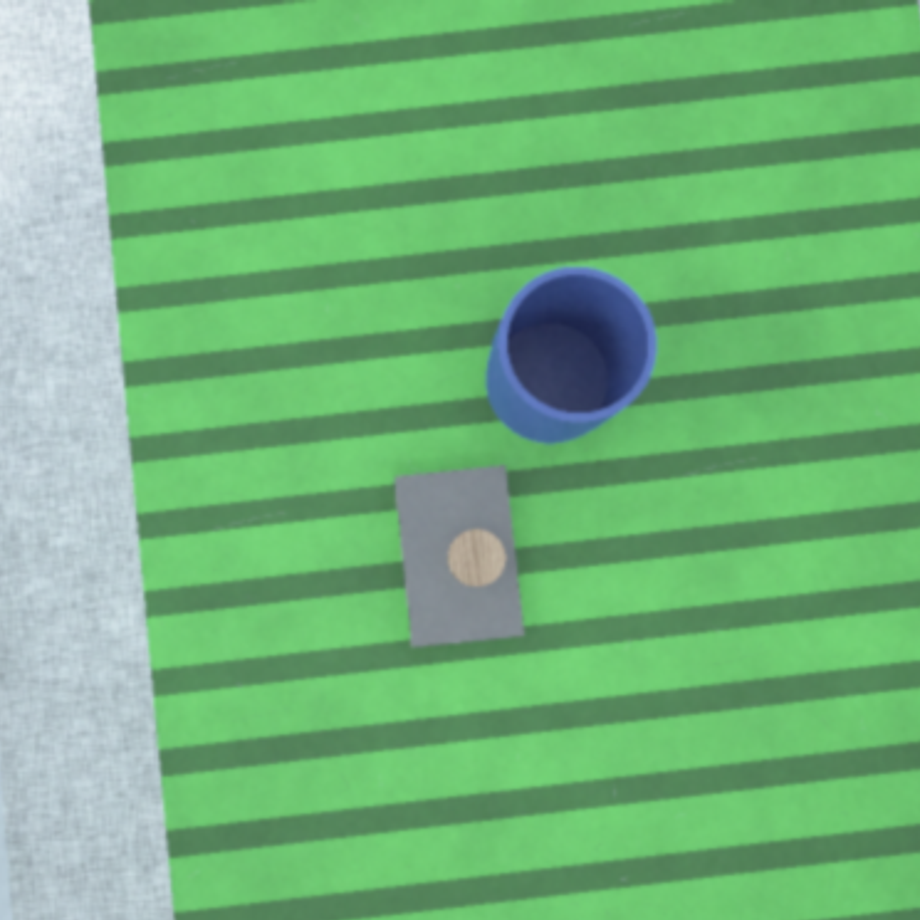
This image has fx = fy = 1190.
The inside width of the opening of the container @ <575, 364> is 7.4 centimeters.
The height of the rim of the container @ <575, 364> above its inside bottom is 9.9 centimeters.
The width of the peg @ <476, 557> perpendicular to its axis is 3.3 centimeters.
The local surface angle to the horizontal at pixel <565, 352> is 0°.
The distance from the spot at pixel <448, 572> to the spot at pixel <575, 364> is 14.8 centimeters.
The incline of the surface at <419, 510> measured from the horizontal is 0°.
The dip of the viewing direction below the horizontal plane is 82°.
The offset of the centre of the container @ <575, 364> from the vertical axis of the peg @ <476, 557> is 11.8 centimeters.
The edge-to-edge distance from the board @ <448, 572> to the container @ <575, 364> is 2.1 centimeters.
